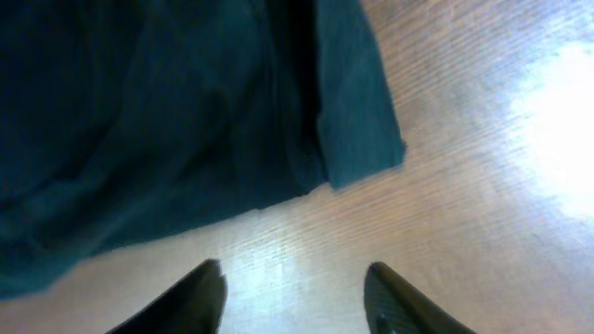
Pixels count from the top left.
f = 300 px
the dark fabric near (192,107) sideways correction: 4.0 centimeters to the left
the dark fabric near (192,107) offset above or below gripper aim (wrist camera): 4.3 centimeters up
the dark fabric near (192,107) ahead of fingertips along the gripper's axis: 4.6 centimeters
